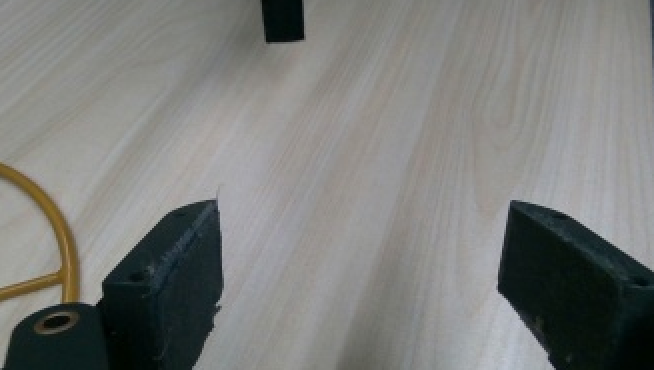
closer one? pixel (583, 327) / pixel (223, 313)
Pixel (583, 327).
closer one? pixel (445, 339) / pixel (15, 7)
Pixel (445, 339).
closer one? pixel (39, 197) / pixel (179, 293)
Pixel (179, 293).
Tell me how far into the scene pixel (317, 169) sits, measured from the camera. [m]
0.191 metres.
